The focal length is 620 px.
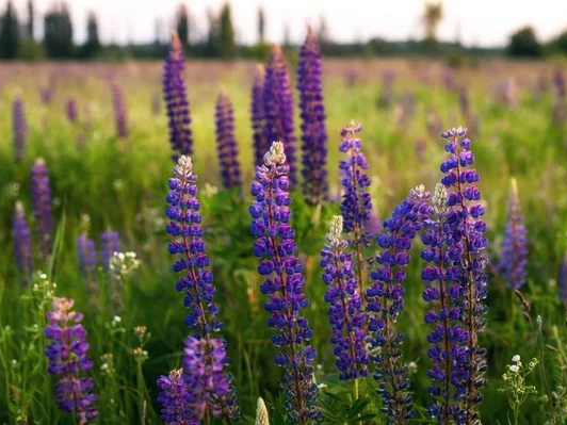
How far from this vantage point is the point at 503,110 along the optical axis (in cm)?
1094

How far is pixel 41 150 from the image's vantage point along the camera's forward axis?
6216mm

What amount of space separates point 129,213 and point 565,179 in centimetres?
447

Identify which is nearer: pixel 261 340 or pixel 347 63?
pixel 261 340

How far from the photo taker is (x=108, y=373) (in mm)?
2182

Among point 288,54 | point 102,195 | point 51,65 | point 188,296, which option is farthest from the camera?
point 51,65

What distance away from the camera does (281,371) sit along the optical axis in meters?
2.79

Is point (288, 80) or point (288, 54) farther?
point (288, 54)

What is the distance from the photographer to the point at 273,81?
126 inches

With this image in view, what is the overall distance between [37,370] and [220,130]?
1.59 m

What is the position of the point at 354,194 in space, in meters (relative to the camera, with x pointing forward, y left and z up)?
(2.26, -0.26, 0.07)

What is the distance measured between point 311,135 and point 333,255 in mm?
1423

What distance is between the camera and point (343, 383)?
2120 millimetres

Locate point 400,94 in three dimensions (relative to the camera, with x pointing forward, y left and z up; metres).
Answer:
(13.75, -2.61, 2.64)

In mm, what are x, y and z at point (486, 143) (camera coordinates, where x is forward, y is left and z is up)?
(7776, -2567, 876)

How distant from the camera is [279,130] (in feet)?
10.5

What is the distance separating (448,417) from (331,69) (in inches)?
797

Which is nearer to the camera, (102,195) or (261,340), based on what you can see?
(261,340)

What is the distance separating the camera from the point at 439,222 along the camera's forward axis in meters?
1.71

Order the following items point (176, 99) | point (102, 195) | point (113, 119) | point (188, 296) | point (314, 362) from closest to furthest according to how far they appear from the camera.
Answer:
point (188, 296) < point (314, 362) < point (176, 99) < point (102, 195) < point (113, 119)

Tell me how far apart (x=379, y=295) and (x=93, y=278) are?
2.24 m

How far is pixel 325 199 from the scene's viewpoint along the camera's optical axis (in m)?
3.32

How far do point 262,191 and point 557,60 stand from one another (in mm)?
20735
